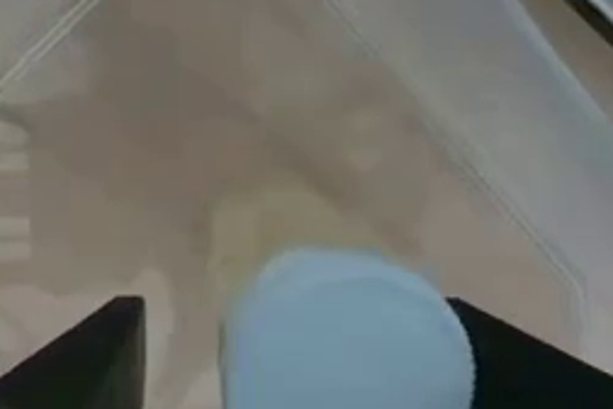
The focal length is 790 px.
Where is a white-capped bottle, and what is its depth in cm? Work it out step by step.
Location: (346, 368)
Endpoints: (222, 376), (475, 376)
Size in pixels = 475 - 222 = 253 px
True size: about 2.6 cm
Depth = focal length * true size / size in pixels = 790 * 2.6 / 253 = 8.1 cm
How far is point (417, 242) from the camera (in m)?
0.153
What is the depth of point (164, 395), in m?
0.156
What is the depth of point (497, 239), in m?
0.154
